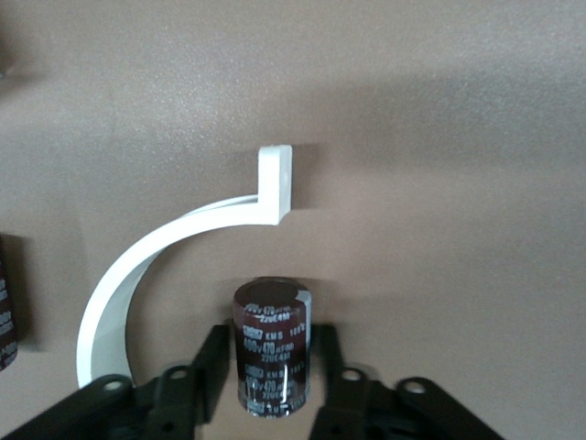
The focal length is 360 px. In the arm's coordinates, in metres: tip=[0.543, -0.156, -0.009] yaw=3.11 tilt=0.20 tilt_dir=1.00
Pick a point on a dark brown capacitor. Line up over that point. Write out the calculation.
Dark brown capacitor: pixel (272, 346)
Spot straight below the gripper: (273, 358)
Gap right in the picture ≈ 0.005 m
Gap up in the picture ≈ 0.025 m
Picture right, in the arm's axes = (cos(yaw), sin(yaw)) = (cos(3.11), sin(3.11)) = (-1.000, 0.032)
Picture up, in the arm's axes = (-sin(yaw), cos(yaw)) = (-0.032, -1.000)
Move = gap right × picture right + gap up × picture up = 0.005 × (-1.000, 0.032) + 0.025 × (-0.032, -1.000) = (-0.006, -0.025) m
New position = tip + move = (0.543, -0.156) + (-0.006, -0.025) = (0.537, -0.181) m
Distance to move = √((-0.006)² + (-0.025)²) = 0.026 m
Lined up to begin with (within 0.02 m)? 0.026 ≥ 0.02, so no
